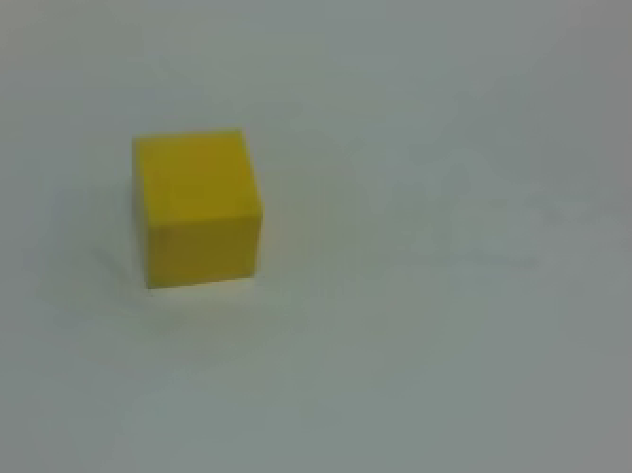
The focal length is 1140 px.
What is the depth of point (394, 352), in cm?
39.9
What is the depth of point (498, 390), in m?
0.39
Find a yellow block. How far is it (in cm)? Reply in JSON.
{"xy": [195, 186], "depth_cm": 38.3}
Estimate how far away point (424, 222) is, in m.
0.43
